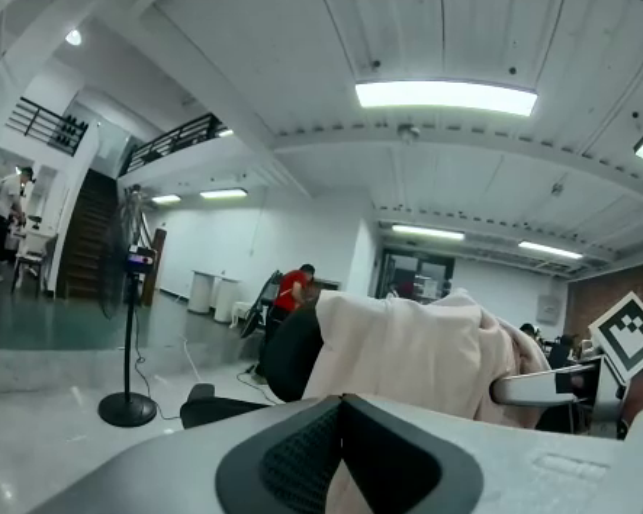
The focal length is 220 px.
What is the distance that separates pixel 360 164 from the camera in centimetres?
285.9

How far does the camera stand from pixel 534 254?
11.179ft

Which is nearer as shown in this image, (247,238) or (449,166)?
(449,166)

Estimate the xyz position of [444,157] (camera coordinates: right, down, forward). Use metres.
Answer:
(1.383, -1.182, 2.211)

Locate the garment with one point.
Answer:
[417,352]

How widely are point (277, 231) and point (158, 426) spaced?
10.494ft

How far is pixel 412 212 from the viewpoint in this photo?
3787mm

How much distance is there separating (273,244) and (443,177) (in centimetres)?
283.3

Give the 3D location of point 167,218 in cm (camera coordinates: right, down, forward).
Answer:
(-398.2, -106.2, 517.5)

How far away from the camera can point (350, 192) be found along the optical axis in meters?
3.515

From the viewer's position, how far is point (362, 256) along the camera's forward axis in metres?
3.720

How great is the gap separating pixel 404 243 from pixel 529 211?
260.3 centimetres

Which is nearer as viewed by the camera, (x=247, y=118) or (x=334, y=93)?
(x=334, y=93)

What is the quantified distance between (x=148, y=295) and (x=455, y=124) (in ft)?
16.278

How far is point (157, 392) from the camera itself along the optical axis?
55.19 inches

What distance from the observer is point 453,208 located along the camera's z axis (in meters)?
3.217

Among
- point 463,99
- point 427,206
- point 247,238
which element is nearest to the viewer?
point 463,99

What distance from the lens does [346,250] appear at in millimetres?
3332
